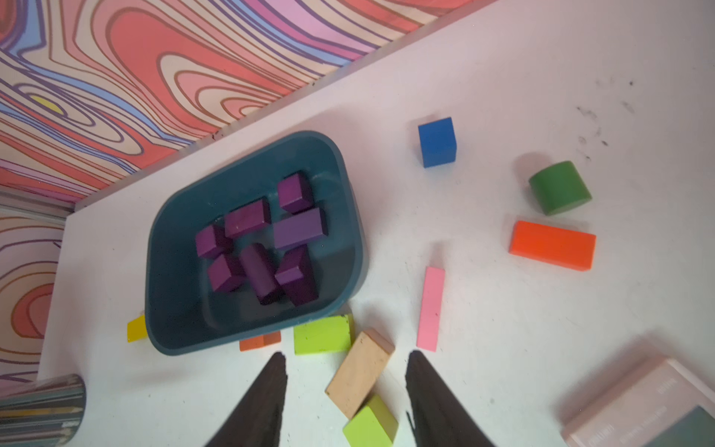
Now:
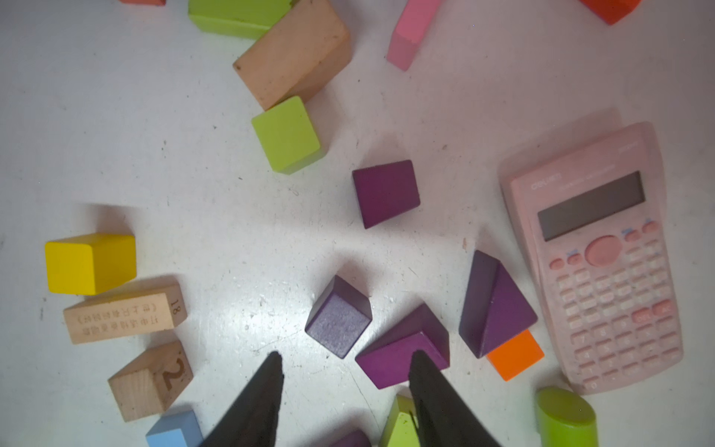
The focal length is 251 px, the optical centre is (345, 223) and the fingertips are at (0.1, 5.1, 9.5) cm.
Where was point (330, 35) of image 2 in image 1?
[377, 359]
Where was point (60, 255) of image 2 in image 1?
out of view
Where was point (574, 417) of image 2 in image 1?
out of view
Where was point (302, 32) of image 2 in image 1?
[361, 362]
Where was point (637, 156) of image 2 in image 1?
[684, 395]
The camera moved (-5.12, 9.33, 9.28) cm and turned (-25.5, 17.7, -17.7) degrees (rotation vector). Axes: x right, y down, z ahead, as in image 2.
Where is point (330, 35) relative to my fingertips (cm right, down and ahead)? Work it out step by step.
Match in image 1: (377, 359)
Lens distortion: small, but non-square pixels can throw off triangulation
Depth ≈ 13.3 cm
Right of the camera ≈ -0.8 cm
Down from the camera ≈ -9.3 cm
From the fingertips = (right, down, depth) - fingertips = (-0.8, -9.3, 13.3) - (0.1, 5.1, 9.5) = (-0.9, -14.4, 3.8) cm
Between the fingers? no
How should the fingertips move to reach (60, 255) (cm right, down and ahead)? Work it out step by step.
Match in image 1: out of view, so can't triangulate
Depth ≈ 15.3 cm
Right of the camera ≈ -17.4 cm
Down from the camera ≈ 1.8 cm
From the fingertips = (right, down, depth) - fingertips = (-17.4, 1.8, 15.3) - (0.1, 5.1, 9.5) = (-17.5, -3.3, 5.8) cm
Between the fingers? no
